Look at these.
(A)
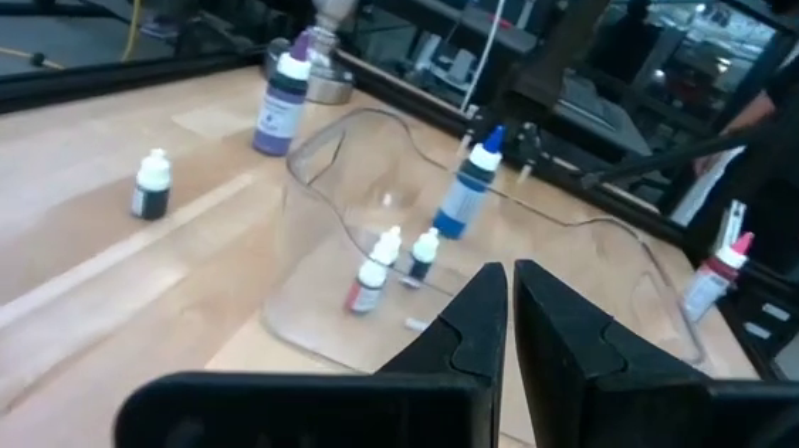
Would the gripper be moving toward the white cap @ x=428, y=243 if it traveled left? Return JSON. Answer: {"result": true}
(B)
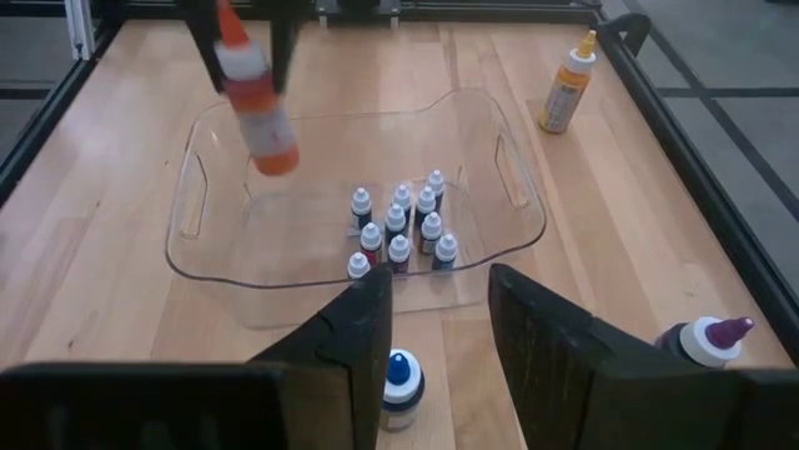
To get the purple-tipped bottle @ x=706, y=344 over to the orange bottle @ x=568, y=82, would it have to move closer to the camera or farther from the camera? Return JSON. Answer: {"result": "farther"}
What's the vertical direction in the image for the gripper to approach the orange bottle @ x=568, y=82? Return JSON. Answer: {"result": "up"}
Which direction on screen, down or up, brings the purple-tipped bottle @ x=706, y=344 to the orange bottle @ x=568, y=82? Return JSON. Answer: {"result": "up"}
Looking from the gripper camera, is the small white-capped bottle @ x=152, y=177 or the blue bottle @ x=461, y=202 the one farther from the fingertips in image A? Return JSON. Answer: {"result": "blue bottle"}
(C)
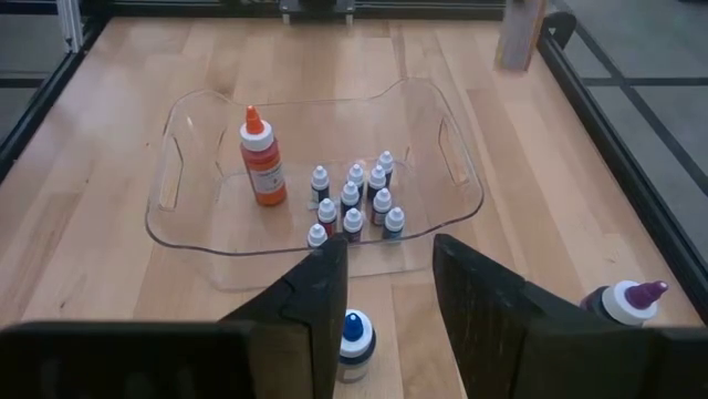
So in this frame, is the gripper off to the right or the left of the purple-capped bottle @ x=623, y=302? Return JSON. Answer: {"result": "left"}
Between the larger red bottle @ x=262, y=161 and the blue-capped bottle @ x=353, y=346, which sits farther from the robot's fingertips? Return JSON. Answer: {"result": "larger red bottle"}
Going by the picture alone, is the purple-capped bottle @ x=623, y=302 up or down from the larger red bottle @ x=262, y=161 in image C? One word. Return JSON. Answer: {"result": "down"}
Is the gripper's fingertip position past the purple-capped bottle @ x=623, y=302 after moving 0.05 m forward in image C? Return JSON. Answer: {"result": false}
